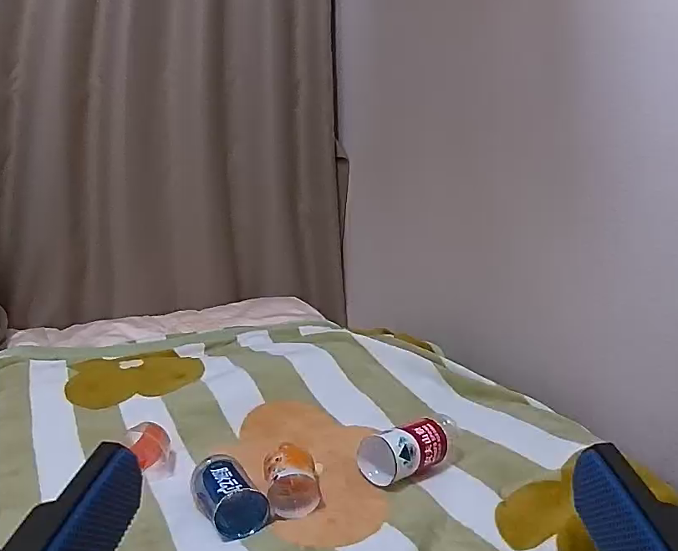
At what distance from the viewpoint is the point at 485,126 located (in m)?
0.931

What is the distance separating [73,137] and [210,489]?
0.983 metres

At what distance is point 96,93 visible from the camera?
1.128 metres

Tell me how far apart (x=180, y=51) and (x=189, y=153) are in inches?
10.67

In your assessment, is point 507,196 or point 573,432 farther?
point 507,196

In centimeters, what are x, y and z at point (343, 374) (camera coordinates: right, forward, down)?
(0.6, 78.6, 15.3)

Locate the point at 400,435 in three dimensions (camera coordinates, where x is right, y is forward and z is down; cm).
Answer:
(6.8, 56.0, 18.0)

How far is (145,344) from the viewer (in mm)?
1014

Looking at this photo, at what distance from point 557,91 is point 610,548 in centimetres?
84.1

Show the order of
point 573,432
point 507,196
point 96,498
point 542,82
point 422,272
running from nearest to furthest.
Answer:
point 96,498, point 573,432, point 542,82, point 507,196, point 422,272

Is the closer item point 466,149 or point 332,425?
point 332,425

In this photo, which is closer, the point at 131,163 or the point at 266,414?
the point at 266,414

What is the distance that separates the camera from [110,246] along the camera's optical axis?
121.1 centimetres

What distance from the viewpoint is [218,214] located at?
1.331 meters

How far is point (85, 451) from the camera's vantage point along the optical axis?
0.616 m

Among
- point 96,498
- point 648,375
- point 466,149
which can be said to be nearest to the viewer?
point 96,498

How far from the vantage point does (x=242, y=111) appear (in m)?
1.309

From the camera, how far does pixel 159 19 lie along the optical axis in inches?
45.69

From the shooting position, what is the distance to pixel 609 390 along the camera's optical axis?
29.47 inches

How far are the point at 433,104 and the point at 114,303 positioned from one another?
0.907m

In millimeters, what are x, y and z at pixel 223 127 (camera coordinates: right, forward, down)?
(-305, 1303, -392)

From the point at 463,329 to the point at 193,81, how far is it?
0.890m

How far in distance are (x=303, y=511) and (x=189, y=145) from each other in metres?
1.003
